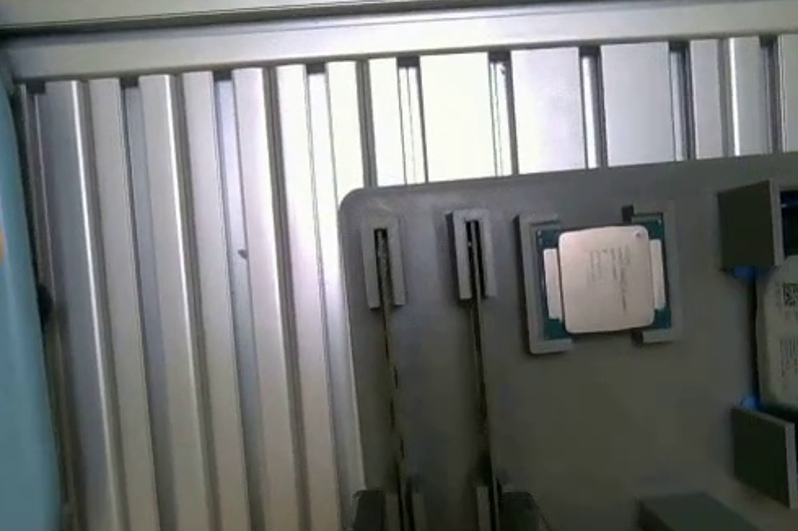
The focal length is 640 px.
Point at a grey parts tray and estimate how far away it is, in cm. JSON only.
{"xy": [608, 422], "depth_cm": 27.7}
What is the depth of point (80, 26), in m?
0.276
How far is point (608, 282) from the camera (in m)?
0.262
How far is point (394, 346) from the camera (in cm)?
27.5
